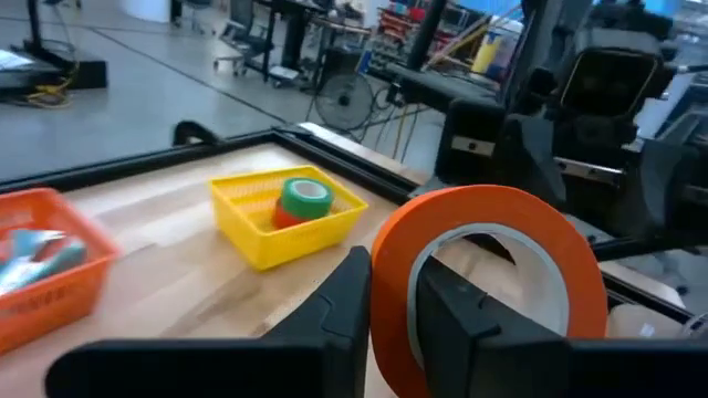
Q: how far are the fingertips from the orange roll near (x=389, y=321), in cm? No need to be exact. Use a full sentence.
The distance from the fingertips to the orange roll near (x=389, y=321) is 2cm.
